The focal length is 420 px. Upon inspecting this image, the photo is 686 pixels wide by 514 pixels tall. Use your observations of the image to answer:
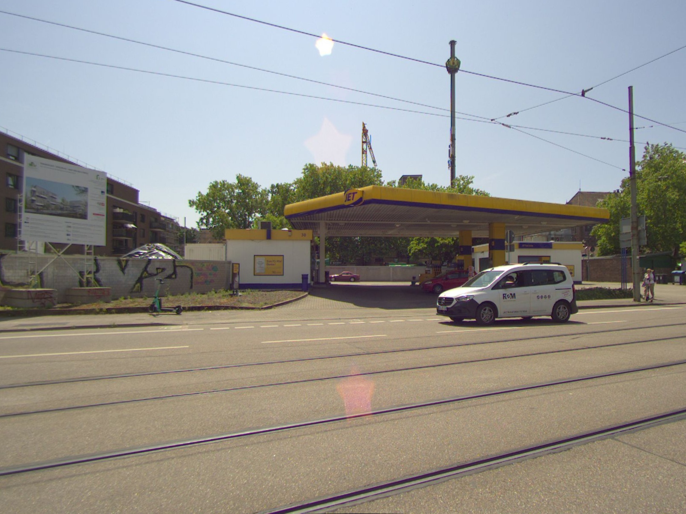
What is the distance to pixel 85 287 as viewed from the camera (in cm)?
1709

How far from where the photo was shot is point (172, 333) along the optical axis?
10.4m

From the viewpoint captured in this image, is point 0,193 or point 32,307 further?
point 0,193

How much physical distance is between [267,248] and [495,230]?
16152 millimetres

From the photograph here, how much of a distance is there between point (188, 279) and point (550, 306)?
58.7 feet

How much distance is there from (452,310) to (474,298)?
0.89m

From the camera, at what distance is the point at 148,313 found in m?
15.0

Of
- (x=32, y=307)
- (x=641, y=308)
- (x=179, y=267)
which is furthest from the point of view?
(x=179, y=267)

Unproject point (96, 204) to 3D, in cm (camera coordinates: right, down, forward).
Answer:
(-1022, -209, 1794)

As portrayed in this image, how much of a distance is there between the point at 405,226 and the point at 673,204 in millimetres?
40302

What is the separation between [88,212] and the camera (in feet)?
58.0

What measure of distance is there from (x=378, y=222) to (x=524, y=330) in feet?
73.8

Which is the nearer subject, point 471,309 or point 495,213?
point 471,309

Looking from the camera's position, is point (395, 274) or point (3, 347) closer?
point (3, 347)

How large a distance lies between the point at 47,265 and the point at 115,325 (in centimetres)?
712

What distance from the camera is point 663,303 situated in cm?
2014

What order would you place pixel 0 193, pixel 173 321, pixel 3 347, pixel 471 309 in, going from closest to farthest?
pixel 3 347, pixel 471 309, pixel 173 321, pixel 0 193

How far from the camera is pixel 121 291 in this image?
782 inches

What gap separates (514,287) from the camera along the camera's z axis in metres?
12.6

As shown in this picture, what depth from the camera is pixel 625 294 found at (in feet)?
81.3

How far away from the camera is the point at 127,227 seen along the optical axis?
7747 cm

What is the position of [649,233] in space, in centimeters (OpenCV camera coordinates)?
(3948, -297, 5292)

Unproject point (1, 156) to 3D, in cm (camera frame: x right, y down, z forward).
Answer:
(-4029, -1145, 5153)
